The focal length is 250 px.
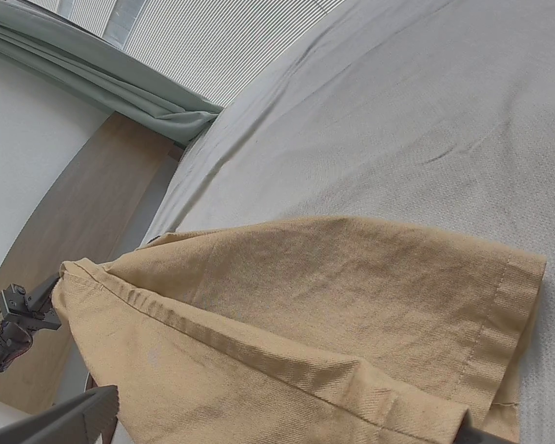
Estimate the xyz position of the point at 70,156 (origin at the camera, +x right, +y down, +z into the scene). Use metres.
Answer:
(-0.969, -0.354, 0.966)

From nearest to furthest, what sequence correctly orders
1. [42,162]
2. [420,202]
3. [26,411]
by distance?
[420,202] → [26,411] → [42,162]

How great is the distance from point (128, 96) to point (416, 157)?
1353mm

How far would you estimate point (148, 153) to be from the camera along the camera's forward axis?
49.01 inches

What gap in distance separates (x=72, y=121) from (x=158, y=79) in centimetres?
51.3

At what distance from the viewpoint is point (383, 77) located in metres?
0.312

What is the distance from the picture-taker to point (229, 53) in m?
1.068

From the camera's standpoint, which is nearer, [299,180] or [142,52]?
[299,180]

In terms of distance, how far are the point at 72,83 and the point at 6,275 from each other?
100.0 centimetres

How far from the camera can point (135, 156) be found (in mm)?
1187

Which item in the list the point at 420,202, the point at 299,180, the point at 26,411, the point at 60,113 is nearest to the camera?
the point at 420,202

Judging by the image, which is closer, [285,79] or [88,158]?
[285,79]

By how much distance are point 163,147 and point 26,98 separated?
830 mm

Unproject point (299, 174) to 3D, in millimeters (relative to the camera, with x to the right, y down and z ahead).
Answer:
(29, -62, 335)

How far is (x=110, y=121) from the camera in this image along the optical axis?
116.1 cm

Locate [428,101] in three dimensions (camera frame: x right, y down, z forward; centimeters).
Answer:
(15.1, -12.1, 22.8)

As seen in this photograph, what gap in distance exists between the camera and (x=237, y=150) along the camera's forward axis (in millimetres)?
608

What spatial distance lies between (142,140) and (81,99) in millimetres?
451

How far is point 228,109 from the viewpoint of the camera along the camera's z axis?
1096 mm

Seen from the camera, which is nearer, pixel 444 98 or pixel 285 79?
pixel 444 98

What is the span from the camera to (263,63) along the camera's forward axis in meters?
1.105

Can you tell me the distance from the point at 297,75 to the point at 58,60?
1237 millimetres

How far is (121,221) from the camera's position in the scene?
1.003 meters
